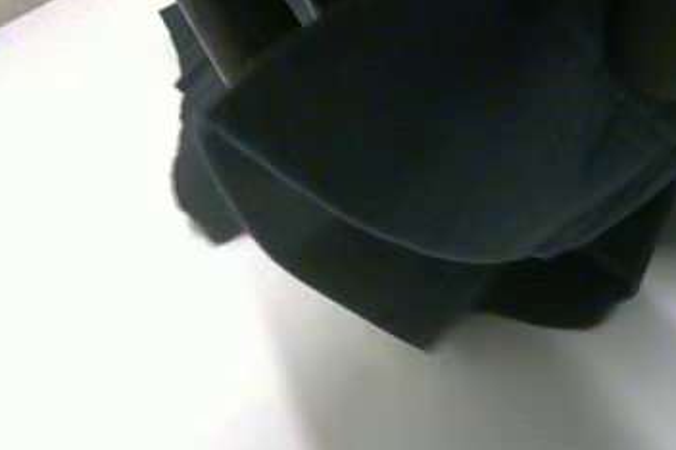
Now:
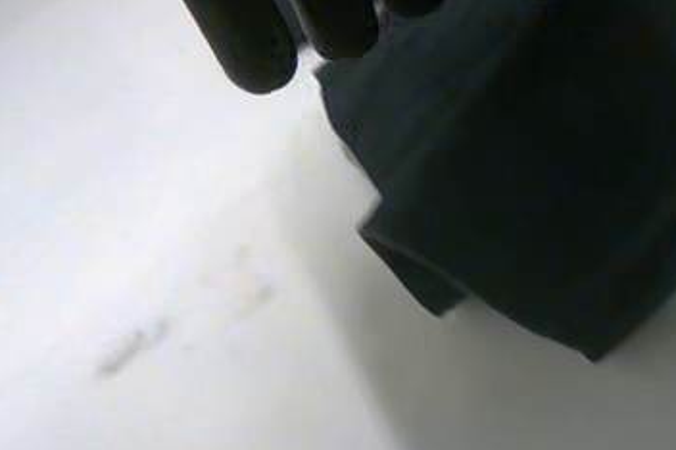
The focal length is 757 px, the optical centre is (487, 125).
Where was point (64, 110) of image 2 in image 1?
out of view
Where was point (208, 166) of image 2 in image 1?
[86, 423]
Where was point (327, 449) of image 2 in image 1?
out of view
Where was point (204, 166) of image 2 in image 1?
[82, 422]
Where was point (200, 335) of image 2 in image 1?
out of view
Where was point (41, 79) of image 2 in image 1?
out of view
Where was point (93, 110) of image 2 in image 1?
out of view
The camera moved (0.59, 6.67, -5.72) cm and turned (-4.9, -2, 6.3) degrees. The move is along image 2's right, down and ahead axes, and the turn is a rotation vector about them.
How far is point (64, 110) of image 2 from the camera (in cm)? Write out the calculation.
Match in image 1: out of view, so can't triangulate
Depth ~ 39.4 cm
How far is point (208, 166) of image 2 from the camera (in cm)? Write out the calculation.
Match in image 1: (86, 423)
Lens distortion: small
Without the rotation = (86, 423) rotated by (4.9, 2, -6.3) degrees = (161, 385)
Disparity in y = 385 - 166 = 219 px
Pixels from centre = 385 - 125 = 260 px
Depth = (focal length * move down - pixels from centre * move ahead) / disparity = (757 * 6.67 - 260 * (-5.72)) / 219 = (5049.19 - (-1487.2)) / 219 = 6536.39 / 219 = 29.8 cm
